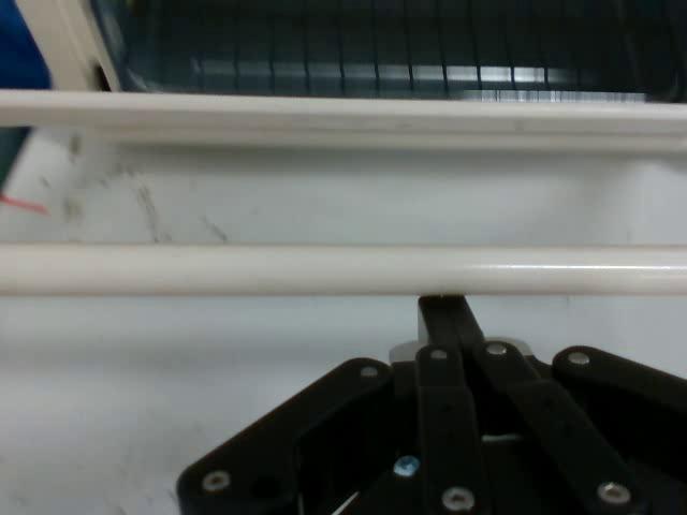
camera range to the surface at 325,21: 49.0 centimetres
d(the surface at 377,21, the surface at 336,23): 3.1 centimetres
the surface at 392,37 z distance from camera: 49.0 centimetres
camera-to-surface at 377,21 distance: 49.2 centimetres
